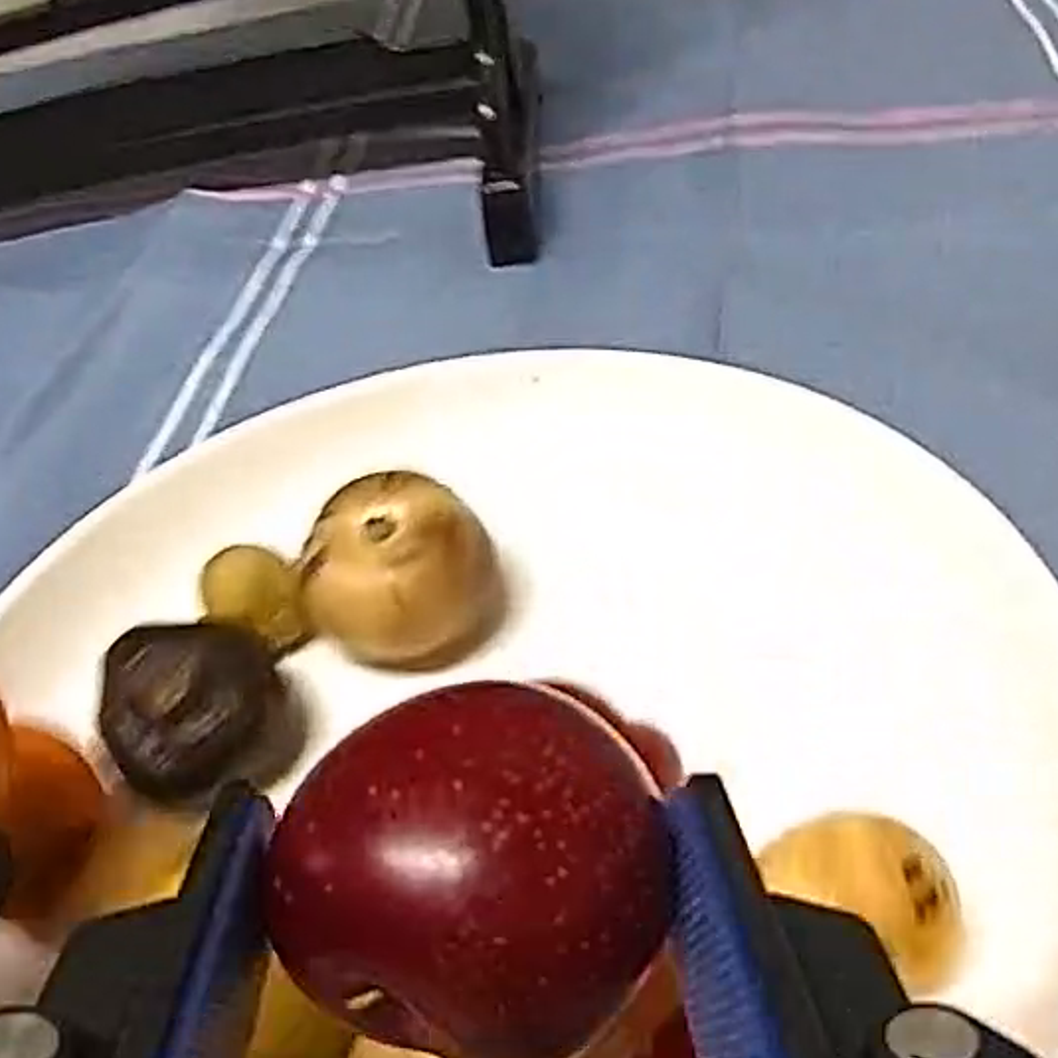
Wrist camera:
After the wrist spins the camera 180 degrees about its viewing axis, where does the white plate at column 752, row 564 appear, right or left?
Left.
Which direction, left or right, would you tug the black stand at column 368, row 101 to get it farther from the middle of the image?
Left.
